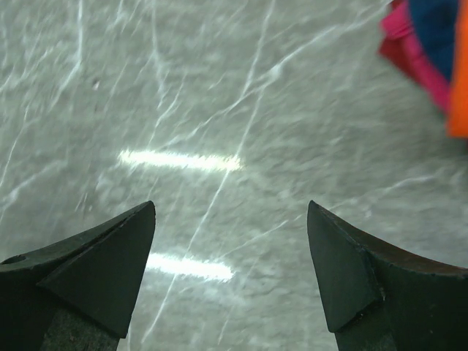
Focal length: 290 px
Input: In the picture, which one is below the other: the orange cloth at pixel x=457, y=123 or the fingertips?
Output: the fingertips
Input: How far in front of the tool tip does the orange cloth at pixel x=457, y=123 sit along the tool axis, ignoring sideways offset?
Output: 8.6 centimeters
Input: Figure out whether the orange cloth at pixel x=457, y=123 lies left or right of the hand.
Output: right
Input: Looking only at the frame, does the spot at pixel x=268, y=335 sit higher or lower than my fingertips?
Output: lower
